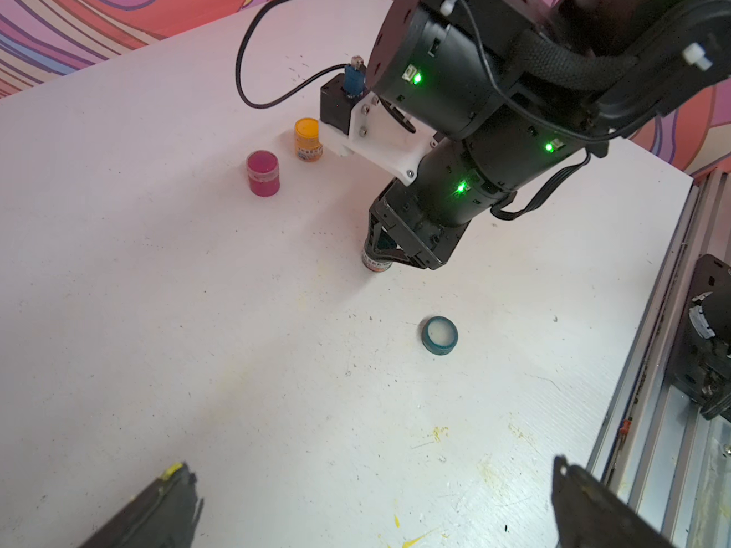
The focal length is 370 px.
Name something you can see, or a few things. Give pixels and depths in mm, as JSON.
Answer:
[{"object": "white table", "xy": [66, 292], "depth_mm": 328}, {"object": "lid", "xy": [439, 336], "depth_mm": 353}, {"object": "orange jar", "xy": [306, 139], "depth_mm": 427}, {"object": "pink jar", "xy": [263, 174], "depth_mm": 389}]

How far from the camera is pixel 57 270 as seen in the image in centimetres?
33.7

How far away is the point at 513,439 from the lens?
0.319 metres

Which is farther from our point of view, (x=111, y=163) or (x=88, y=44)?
(x=88, y=44)

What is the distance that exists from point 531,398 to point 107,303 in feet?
1.270

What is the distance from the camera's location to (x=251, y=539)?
0.850 ft

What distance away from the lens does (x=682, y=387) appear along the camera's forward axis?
36.3 centimetres

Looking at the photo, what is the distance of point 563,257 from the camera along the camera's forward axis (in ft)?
1.419

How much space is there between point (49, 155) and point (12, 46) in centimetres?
14.0

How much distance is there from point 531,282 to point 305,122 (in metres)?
0.307

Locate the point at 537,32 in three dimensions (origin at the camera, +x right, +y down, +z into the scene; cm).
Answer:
(7.9, -10.3, 16.9)

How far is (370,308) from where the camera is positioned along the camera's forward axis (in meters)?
0.362

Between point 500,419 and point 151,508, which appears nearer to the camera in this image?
point 151,508

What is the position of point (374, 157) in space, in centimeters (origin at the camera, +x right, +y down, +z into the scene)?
(0.8, -8.2, 28.1)

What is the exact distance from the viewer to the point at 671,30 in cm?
14.7

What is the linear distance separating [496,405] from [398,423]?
93 mm

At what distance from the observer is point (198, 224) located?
1.258 feet

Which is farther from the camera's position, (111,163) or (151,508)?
(111,163)
